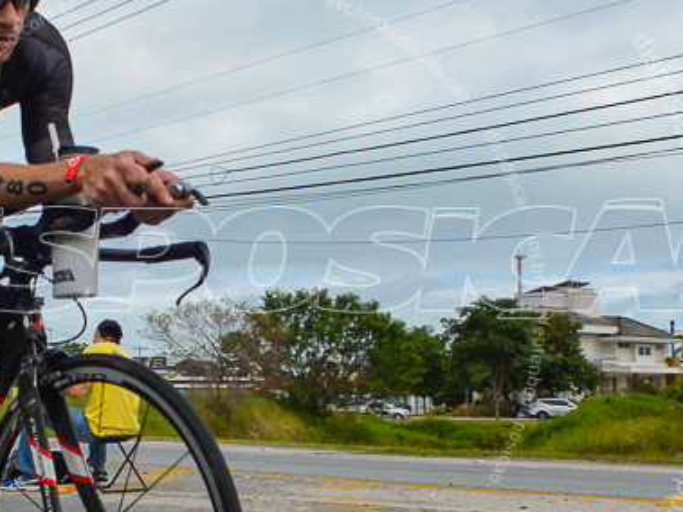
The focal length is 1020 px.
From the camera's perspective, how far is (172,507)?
6.65 ft

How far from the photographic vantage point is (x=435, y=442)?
99.9 ft

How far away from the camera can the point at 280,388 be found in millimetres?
29727

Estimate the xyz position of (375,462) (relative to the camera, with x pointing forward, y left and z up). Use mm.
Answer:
(14920, -466, -3014)

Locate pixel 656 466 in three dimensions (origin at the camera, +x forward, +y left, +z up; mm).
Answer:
(14949, -4374, -2980)

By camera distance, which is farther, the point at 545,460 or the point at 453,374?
the point at 453,374

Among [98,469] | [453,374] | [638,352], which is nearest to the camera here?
[98,469]

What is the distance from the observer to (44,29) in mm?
2781

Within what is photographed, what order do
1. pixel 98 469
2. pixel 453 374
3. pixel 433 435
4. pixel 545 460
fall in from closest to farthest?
pixel 98 469 < pixel 545 460 < pixel 433 435 < pixel 453 374

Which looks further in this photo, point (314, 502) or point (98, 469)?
point (314, 502)

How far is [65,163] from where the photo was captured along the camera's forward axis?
6.76 feet

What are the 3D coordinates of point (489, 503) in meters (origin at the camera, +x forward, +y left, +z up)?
(7.03, -0.98, -1.68)

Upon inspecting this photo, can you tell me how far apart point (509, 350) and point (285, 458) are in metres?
37.2

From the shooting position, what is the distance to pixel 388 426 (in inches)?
1461

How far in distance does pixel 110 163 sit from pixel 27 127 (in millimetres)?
1000

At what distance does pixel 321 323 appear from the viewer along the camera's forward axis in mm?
32720

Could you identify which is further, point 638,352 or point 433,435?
point 638,352

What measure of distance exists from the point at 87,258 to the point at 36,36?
2.82 feet

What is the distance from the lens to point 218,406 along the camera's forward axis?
85.9 ft

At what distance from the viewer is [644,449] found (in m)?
19.0

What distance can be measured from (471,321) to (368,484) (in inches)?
1561

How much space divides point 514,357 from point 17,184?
50260 mm

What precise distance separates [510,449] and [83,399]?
886 inches
